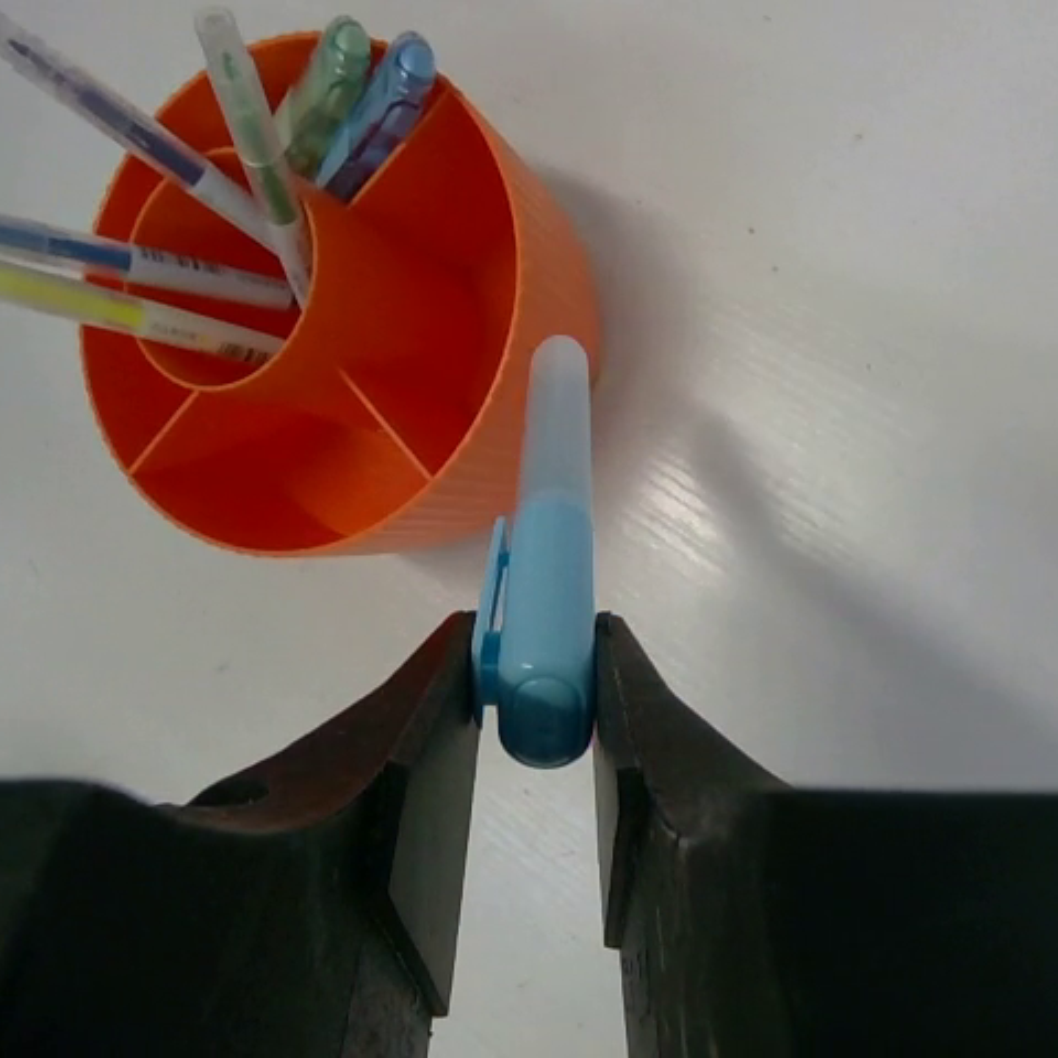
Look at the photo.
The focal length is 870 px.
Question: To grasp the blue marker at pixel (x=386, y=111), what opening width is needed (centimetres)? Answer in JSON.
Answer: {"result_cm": 1.4}

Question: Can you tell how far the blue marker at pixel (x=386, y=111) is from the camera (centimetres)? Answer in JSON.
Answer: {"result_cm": 22.6}

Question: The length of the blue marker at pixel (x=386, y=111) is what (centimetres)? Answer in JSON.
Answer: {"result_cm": 4.7}

